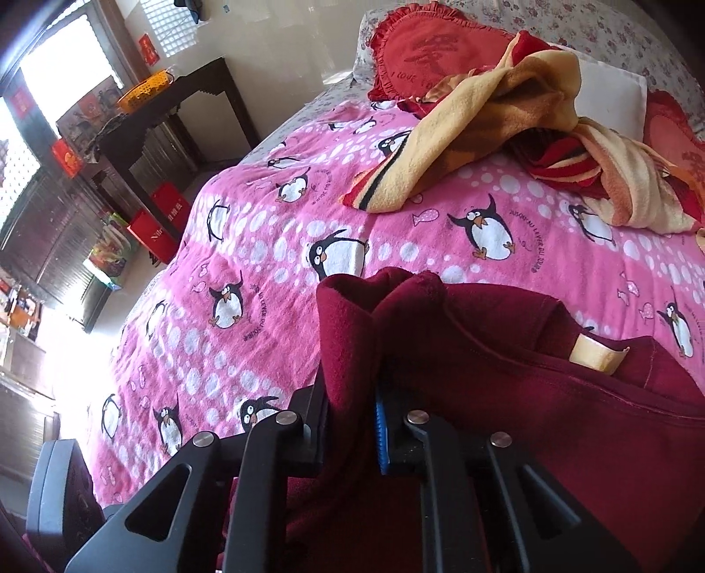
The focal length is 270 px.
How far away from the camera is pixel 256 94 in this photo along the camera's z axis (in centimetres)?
115.5

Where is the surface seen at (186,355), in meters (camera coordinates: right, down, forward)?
(-0.155, 0.055, 0.213)

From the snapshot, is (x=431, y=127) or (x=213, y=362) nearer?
(x=431, y=127)

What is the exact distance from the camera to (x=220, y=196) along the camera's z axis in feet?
0.947

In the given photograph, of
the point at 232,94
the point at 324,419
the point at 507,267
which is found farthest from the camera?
the point at 232,94

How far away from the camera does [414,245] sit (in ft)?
0.596

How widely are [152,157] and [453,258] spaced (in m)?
2.367

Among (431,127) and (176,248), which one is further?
(176,248)

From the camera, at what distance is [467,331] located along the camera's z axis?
0.392ft

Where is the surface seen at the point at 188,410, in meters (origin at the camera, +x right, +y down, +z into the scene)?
(-0.148, 0.102, 0.195)

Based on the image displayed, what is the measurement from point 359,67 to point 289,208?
27.85 inches

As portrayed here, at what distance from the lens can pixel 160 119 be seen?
133.9 cm

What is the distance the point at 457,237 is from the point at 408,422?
0.139m

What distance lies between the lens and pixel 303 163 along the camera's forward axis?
0.320 meters

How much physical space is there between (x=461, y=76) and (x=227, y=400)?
21.46 inches

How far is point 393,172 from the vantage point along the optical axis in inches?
7.46

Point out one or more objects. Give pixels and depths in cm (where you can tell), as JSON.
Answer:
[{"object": "garment", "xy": [506, 396], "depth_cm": 10.6}, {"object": "dark wooden table", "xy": [192, 86]}, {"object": "white pillow", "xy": [612, 102]}]

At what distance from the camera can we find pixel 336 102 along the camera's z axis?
546mm
